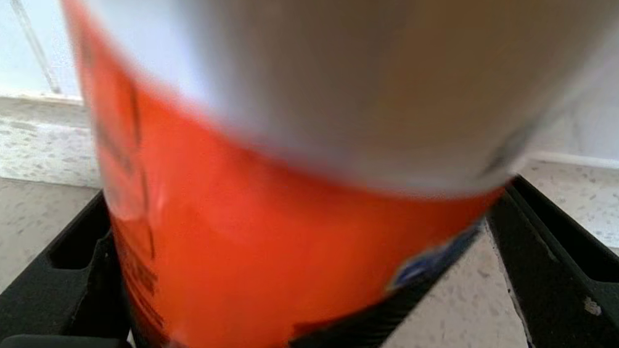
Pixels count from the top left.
Along the optical axis, the spot at [56, 221] is offset behind the spot at [21, 15] by 3.5 cm.
The spot at [418, 335] sits 17.4 cm from the camera.
The z-distance from the camera to the spot at [432, 307] is 18.4 cm.
Relative to the camera, the spot at [489, 303] sits at a depth of 18.9 cm.
The camera is separated from the spot at [609, 145] by 18.6 cm.
